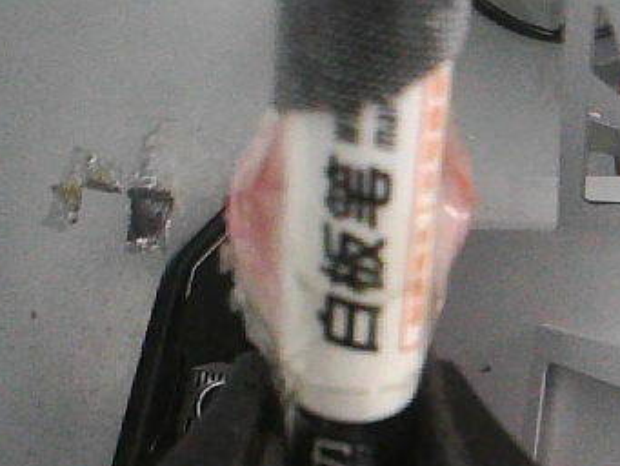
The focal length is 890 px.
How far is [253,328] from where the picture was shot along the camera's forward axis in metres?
0.114

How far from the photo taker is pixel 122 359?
1.062 meters

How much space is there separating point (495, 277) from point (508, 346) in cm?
5.5

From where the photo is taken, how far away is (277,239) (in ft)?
0.329

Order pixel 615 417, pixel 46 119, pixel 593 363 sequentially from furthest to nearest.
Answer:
1. pixel 46 119
2. pixel 615 417
3. pixel 593 363

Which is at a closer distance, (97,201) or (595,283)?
(595,283)

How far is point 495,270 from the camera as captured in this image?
0.635m

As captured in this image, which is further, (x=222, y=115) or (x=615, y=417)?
(x=222, y=115)

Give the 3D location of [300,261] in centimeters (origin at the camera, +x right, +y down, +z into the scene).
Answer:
(-0.1, 0.3, 9.5)

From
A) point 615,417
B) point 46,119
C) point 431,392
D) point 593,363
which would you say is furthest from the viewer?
point 46,119

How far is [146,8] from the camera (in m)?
1.137

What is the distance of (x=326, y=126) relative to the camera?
0.086 metres

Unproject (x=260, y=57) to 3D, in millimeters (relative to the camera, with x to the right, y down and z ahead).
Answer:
(-65, -232, 1178)

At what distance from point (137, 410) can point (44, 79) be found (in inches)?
16.01

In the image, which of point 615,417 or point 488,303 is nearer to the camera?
point 615,417

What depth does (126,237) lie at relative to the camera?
3.559ft

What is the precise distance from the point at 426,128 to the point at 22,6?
1093 mm

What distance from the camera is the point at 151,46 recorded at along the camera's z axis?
113.1 centimetres

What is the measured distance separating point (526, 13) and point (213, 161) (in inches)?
21.51

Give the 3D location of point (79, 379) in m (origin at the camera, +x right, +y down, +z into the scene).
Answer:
(-0.264, 0.168, 1.043)

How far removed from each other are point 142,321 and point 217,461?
3.303ft

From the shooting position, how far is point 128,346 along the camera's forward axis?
106.6cm

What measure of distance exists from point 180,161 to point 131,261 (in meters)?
0.139
